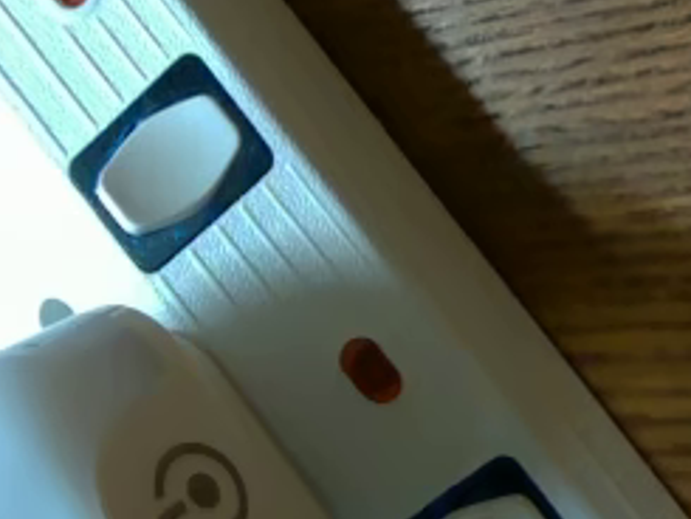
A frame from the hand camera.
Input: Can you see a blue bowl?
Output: no
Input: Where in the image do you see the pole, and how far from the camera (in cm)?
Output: no pole visible
Input: So how far is pixel column 328, row 480 from pixel column 675, row 133?
Output: roughly 5.3 cm
Input: Locate the white plug and estimate the distance from the camera (cm).
Output: column 88, row 517, 8.3 cm
Input: I want to know how far pixel column 258, row 379 is from the camera.
Output: roughly 10.2 cm
